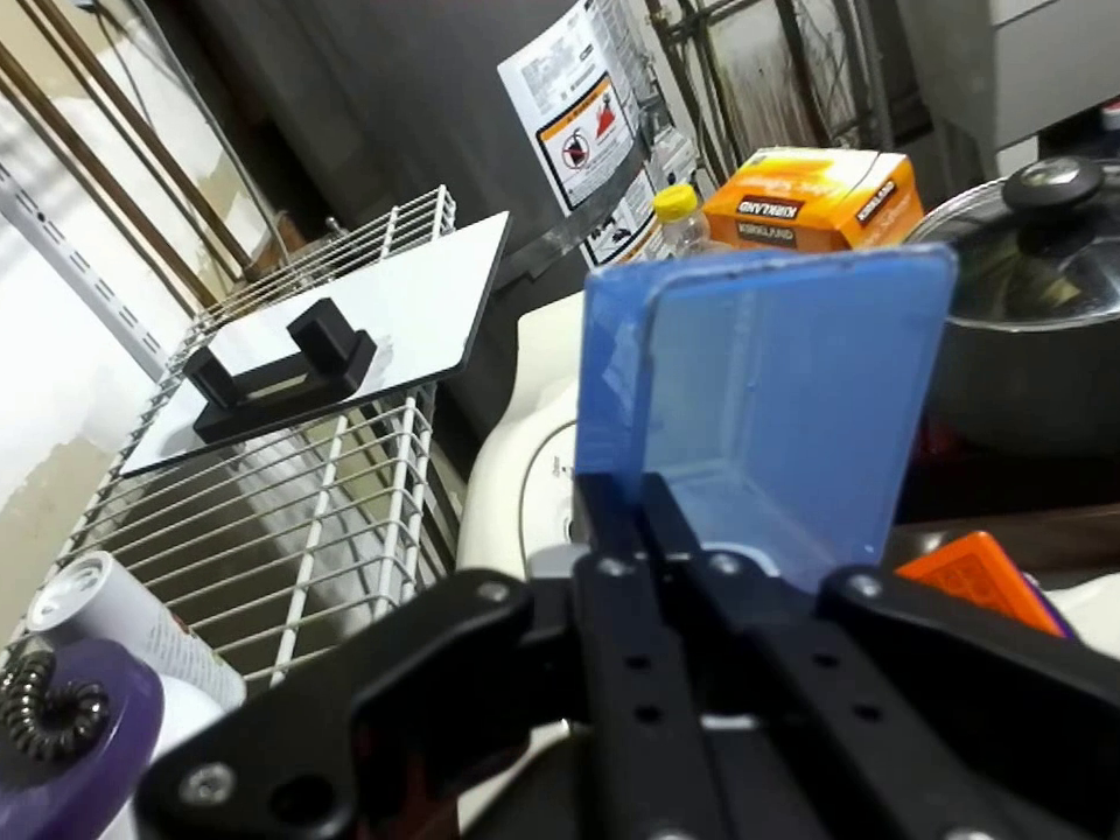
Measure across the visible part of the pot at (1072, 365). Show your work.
Physical size ≈ 18.9 cm
Edge pixels: (1059, 158), (1059, 455)
Apparent size = 455 − 158 = 297 px
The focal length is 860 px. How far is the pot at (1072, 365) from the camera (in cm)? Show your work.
Distance = focal length × physical size ÷ apparent size = 860 × 18.9 ÷ 297 = 54.7 cm
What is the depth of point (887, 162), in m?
0.81
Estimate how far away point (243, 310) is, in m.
0.86
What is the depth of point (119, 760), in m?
0.27
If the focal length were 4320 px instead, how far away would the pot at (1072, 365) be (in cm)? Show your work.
Distance = focal length × physical size ÷ apparent size = 4320 × 18.9 ÷ 297 = 274.9 cm
